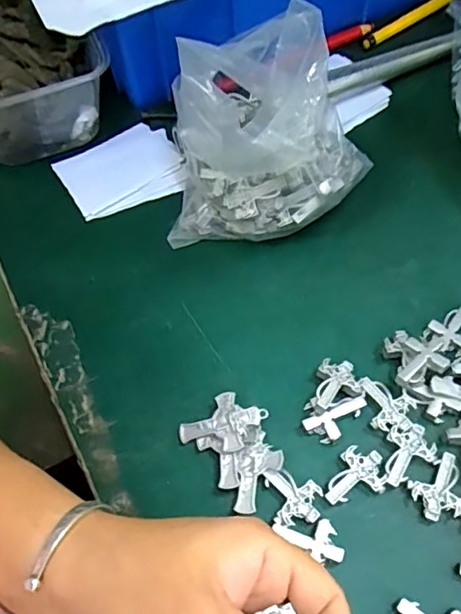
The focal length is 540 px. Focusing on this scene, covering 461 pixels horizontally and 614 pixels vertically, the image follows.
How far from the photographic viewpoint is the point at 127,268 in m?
0.347

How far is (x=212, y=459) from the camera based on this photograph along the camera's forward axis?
27.5cm

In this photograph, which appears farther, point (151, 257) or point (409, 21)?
point (409, 21)

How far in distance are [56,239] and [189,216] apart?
0.293 ft

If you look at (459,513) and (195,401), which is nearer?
(459,513)

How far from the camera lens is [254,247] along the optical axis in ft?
1.140

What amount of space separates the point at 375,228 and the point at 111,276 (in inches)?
6.61

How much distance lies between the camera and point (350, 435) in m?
0.279

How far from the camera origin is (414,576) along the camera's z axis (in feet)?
0.793

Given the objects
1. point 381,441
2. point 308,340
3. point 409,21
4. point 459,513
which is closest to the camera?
point 459,513

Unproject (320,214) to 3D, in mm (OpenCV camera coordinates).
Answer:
(56, -57, 345)

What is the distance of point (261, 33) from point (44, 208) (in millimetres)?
176

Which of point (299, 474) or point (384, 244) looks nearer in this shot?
point (299, 474)

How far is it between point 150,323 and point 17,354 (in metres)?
0.960

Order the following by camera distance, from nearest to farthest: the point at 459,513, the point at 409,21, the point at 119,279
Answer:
1. the point at 459,513
2. the point at 119,279
3. the point at 409,21

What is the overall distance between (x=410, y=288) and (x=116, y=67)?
23.6 centimetres

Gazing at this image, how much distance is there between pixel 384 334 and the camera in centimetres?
30.7

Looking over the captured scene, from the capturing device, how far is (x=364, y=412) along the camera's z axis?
0.284 m

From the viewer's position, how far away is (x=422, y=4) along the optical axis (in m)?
0.445

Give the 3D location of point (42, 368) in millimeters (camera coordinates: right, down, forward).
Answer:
(-106, 35, 309)

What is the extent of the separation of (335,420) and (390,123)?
0.760 feet

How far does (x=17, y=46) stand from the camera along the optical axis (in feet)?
1.304

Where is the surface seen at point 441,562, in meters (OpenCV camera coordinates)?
(0.100, 0.121, 0.244)
